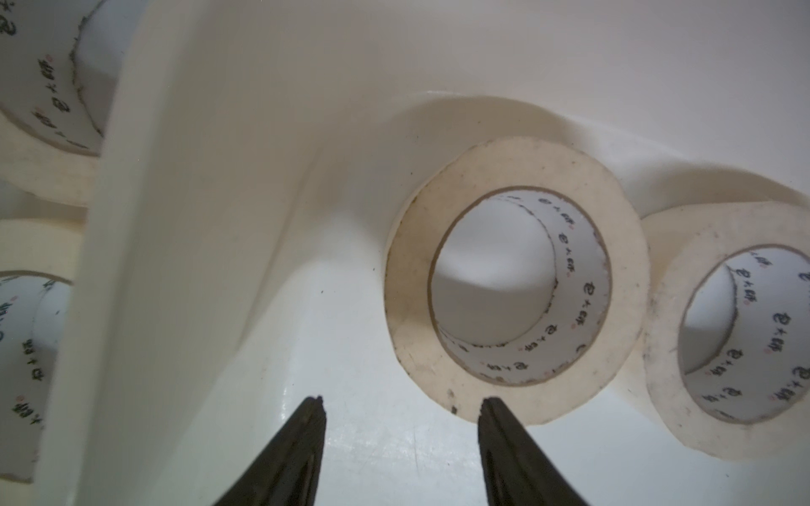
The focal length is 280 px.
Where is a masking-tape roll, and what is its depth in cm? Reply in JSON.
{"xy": [549, 367], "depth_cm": 12.8}
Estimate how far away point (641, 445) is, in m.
0.174
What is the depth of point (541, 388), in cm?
12.5
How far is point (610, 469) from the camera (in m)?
0.174
